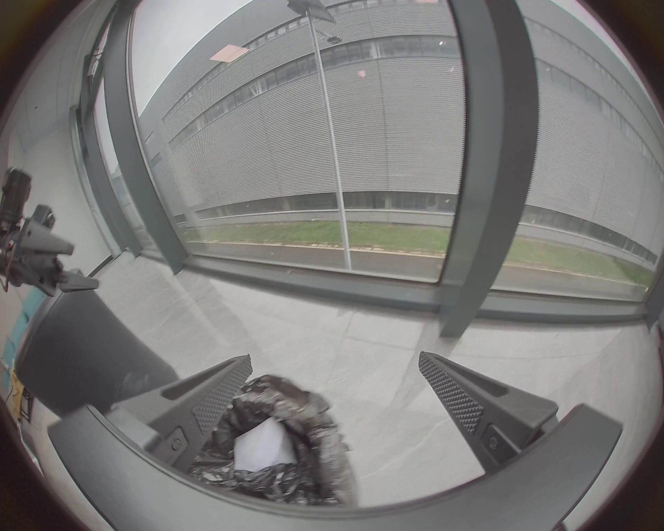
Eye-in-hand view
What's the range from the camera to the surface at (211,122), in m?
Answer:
around 0.417 m
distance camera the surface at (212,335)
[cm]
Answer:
around 54.2 cm
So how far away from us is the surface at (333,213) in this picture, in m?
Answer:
around 0.490 m
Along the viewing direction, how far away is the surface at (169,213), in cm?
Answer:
around 79.0 cm
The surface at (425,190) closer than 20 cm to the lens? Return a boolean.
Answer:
false
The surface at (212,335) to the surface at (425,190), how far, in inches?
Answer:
around 31.0 in
